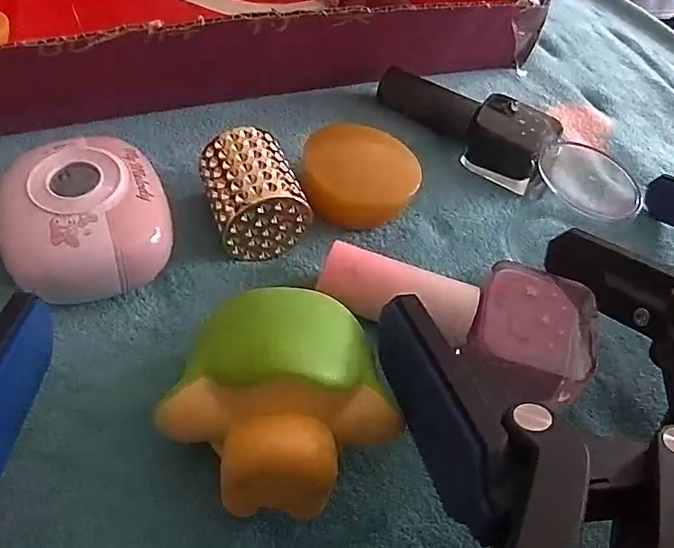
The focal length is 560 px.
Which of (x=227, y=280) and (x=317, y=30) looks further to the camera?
(x=317, y=30)

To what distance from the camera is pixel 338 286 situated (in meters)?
0.142

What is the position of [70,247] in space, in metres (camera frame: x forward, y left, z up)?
(0.117, 0.060, 0.005)

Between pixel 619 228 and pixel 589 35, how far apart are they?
0.705 ft

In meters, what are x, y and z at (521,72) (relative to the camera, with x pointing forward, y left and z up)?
(0.271, -0.102, 0.100)

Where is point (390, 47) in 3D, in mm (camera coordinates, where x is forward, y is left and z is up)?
(210, -24, 89)

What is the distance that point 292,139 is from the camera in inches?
7.63

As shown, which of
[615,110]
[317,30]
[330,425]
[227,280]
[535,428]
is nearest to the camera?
[535,428]

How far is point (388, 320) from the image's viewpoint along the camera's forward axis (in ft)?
0.375

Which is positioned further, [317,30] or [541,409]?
[317,30]

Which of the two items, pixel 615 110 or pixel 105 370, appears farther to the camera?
pixel 615 110

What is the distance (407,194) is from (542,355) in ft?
0.209

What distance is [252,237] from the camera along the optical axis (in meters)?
0.147

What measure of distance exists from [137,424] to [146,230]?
47 millimetres

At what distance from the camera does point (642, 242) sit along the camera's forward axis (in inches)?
7.77

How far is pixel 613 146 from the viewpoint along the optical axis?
240 millimetres

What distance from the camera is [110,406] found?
0.116m

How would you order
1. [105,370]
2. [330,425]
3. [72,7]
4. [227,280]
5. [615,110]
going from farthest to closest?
[615,110] → [72,7] → [227,280] → [105,370] → [330,425]

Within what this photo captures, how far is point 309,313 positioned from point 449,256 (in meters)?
0.077

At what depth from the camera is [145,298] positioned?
137mm

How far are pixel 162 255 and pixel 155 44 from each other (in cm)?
7.1

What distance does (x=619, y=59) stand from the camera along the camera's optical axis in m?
0.324

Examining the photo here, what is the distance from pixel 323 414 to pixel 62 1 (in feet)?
0.764
